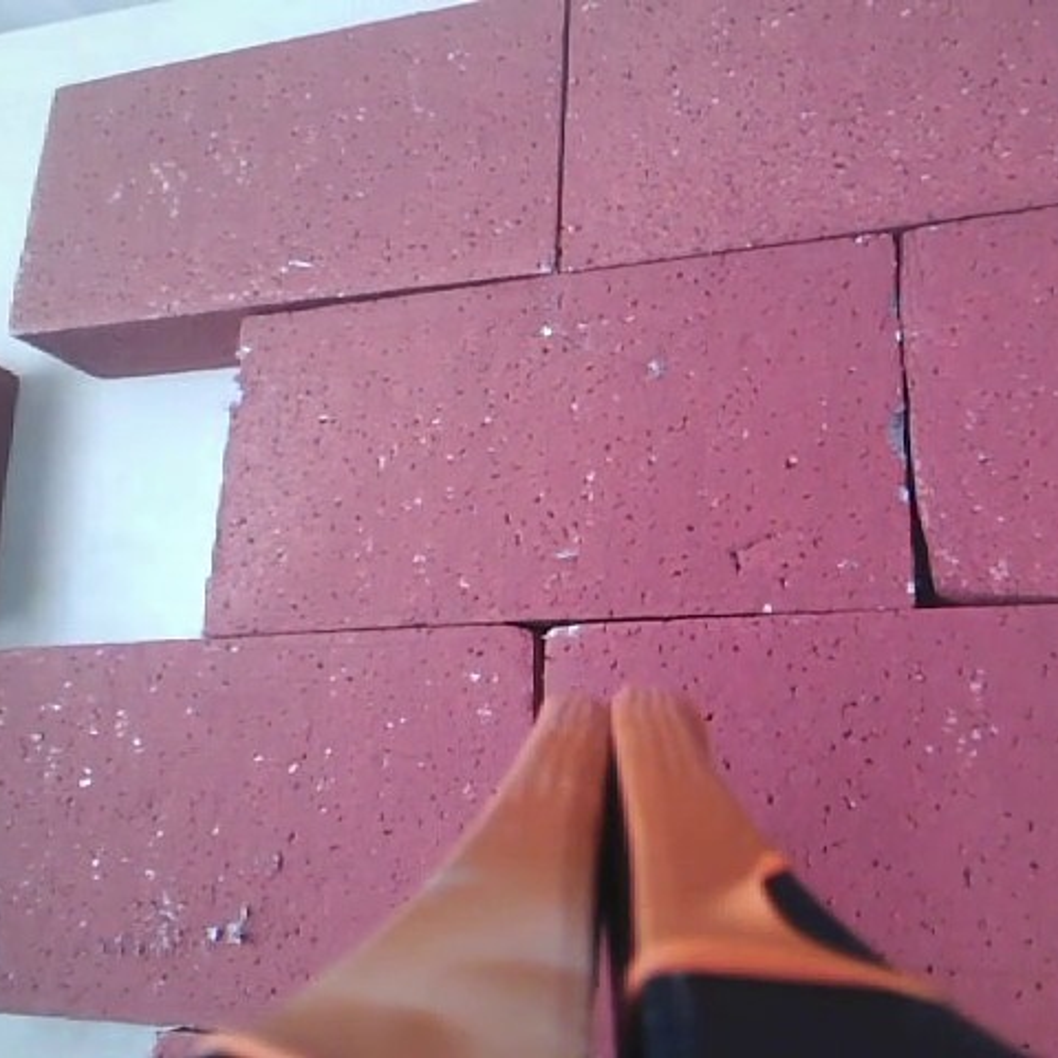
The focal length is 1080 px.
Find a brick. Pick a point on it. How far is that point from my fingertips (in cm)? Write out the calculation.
Where the fingertips would meet: pixel (615, 771), depth ≈ 12.0 cm
Brick: pixel (1056, 805), depth ≈ 28.0 cm
Ahead = object depth - fingertip depth = 28.0 - 12.0 = 16.0 cm
Right of the fingertips ≈ 11.2 cm
Down from the fingertips ≈ 5.1 cm
Total distance = sqrt(ahead^2 + right^2 + down^2) = sqrt(16.0^2 + 11.2^2 + 5.1^2) = 20.2 cm
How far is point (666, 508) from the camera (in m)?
0.336
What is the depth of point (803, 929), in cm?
7.4
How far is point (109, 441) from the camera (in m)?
0.469
